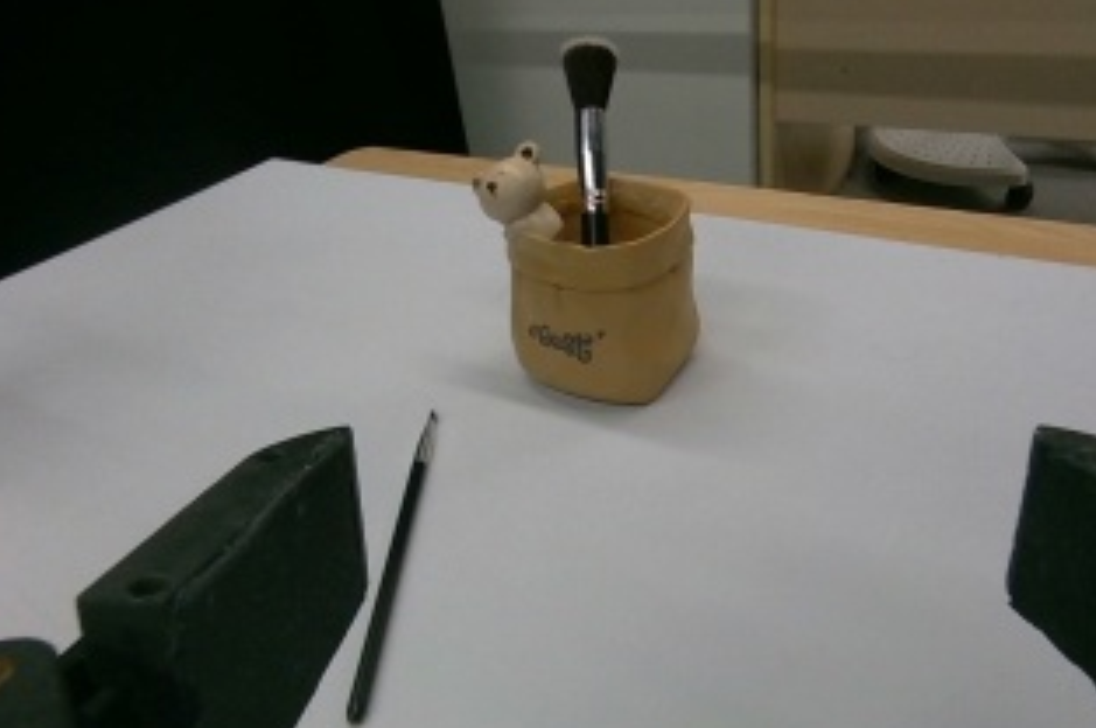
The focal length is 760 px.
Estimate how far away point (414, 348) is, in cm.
39.2
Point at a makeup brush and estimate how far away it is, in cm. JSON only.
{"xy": [590, 57], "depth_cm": 32.4}
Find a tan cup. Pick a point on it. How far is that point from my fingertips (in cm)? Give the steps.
Where the fingertips would meet: at (678, 456), depth ≈ 11.2 cm
Tan cup: at (607, 323), depth ≈ 30.4 cm
Forward = object depth - fingertip depth = 30.4 - 11.2 = 19.2 cm
Right of the fingertips ≈ -1.3 cm
Down from the fingertips ≈ -4.2 cm
Straight-line distance = sqrt(forward^2 + right^2 + down^2) = sqrt(19.2^2 + (-1.3)^2 + (-4.2)^2) = 19.7 cm
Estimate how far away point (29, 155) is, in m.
1.164
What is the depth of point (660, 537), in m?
0.270
